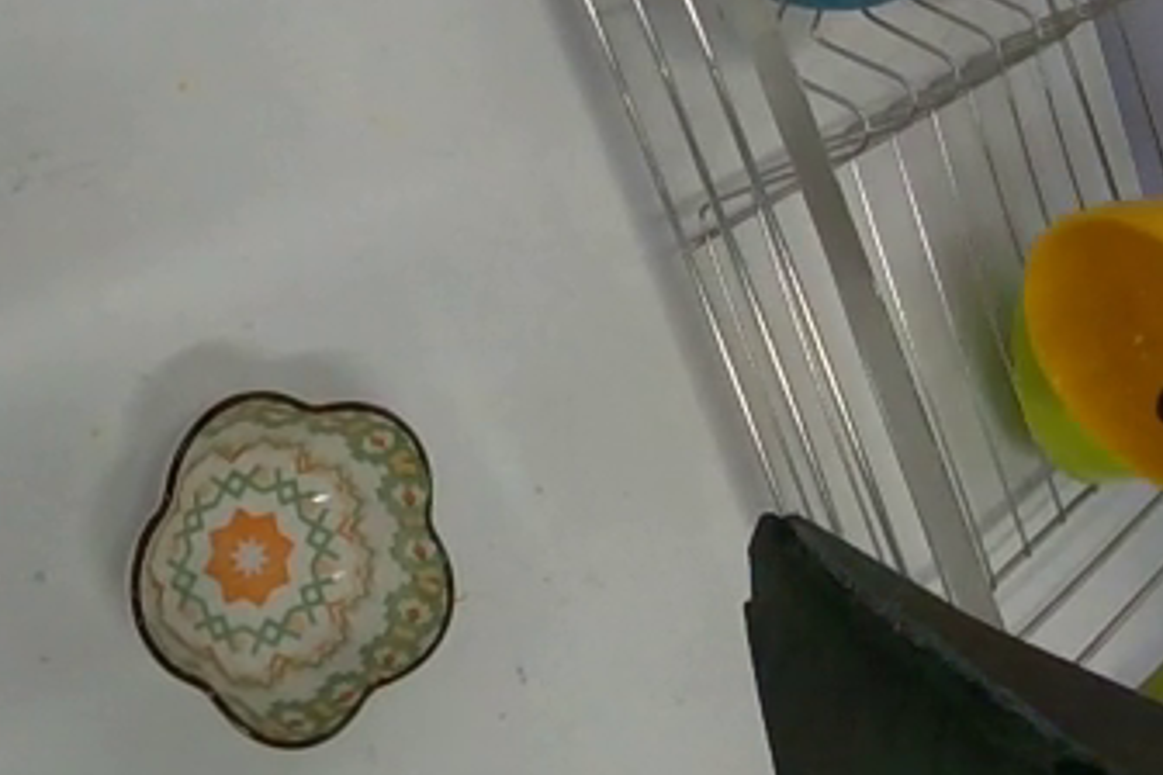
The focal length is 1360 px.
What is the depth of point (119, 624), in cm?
38.6
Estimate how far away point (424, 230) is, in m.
0.45
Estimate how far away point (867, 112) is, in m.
0.57
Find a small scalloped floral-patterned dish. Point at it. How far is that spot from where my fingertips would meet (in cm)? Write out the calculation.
Where the fingertips would meet: at (356, 536), depth ≈ 14.9 cm
Small scalloped floral-patterned dish: at (289, 572), depth ≈ 40.9 cm
Forward = object depth - fingertip depth = 40.9 - 14.9 = 26.0 cm
Right of the fingertips ≈ -3.1 cm
Down from the fingertips ≈ 4.2 cm
Distance = √(forward² + right² + down²) = √(26.0² + (-3.1)² + 4.2²) = 26.5 cm
